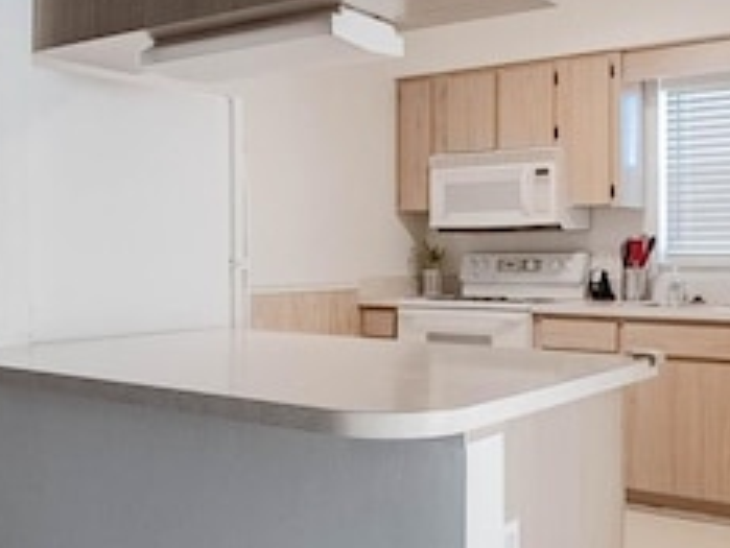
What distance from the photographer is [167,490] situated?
1.90 metres

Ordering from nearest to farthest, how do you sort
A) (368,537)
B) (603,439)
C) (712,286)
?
(368,537) < (603,439) < (712,286)

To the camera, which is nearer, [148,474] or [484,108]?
[148,474]

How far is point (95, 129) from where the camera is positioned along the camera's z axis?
253 centimetres

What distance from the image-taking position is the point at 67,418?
2120mm

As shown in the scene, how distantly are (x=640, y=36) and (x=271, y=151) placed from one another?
192cm

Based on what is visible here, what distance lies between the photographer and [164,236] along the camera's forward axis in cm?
268

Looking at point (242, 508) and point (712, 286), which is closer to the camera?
point (242, 508)

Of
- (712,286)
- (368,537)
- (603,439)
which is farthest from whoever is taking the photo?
(712,286)

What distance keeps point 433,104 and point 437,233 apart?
2.63 feet

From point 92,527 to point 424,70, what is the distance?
3690mm

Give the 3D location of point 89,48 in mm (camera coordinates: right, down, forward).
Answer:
(-662, -554, 2309)

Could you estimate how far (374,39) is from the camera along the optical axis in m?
1.93

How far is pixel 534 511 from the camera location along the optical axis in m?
1.67

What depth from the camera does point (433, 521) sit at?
1475 mm

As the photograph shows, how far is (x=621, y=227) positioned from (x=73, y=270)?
3.17 metres

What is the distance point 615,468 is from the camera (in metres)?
1.98

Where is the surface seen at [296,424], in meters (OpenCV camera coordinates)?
(-0.10, 0.23, 1.39)

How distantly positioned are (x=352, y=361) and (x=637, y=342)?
8.13 feet

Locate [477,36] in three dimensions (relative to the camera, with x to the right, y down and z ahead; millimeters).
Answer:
(646, -1312, 4957)

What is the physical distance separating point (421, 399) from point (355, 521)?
0.29m

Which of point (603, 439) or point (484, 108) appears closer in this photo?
point (603, 439)

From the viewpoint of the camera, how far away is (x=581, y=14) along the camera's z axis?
4.59m
